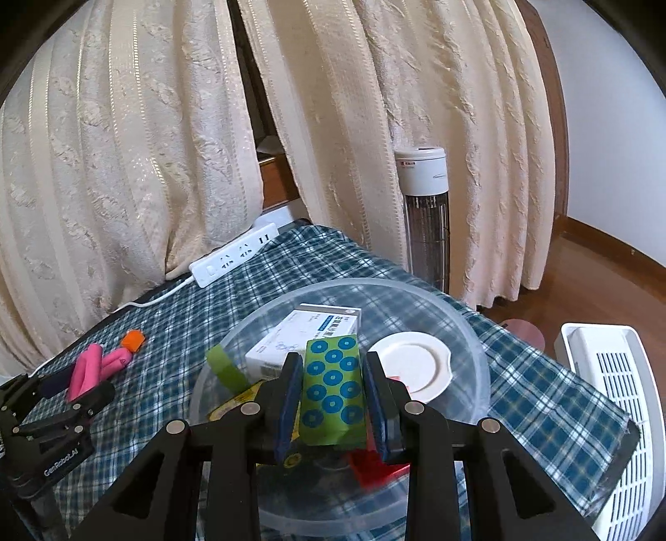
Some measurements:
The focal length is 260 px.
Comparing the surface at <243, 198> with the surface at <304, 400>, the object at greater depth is the surface at <243, 198>.
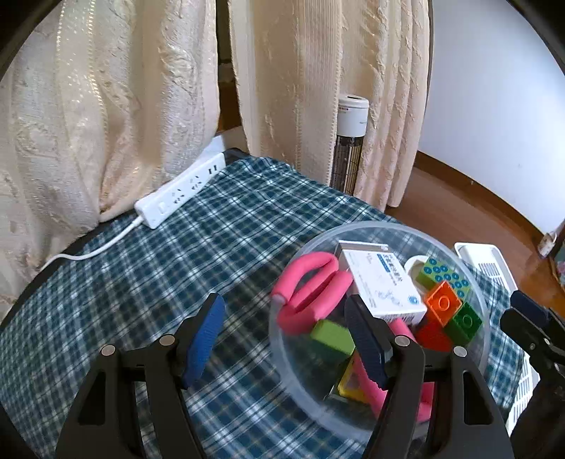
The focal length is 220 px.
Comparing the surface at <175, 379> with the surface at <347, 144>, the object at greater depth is the surface at <347, 144>.
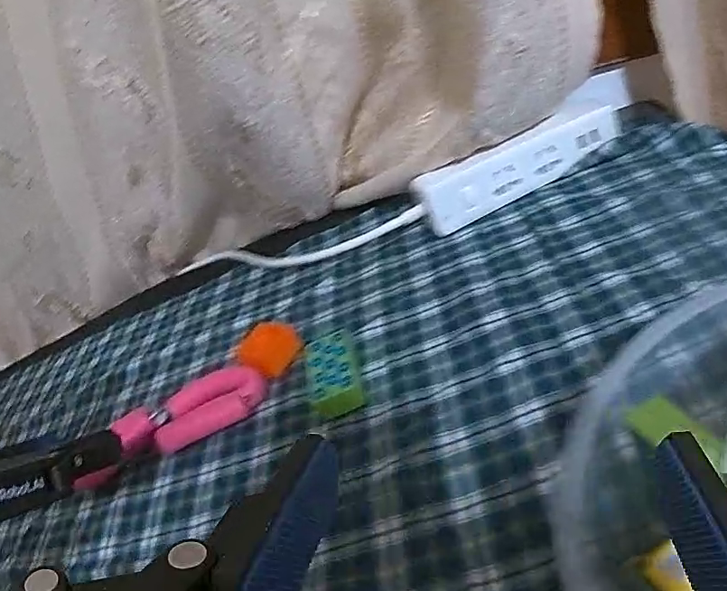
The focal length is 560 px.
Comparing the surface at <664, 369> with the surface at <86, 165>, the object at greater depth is the surface at <86, 165>.
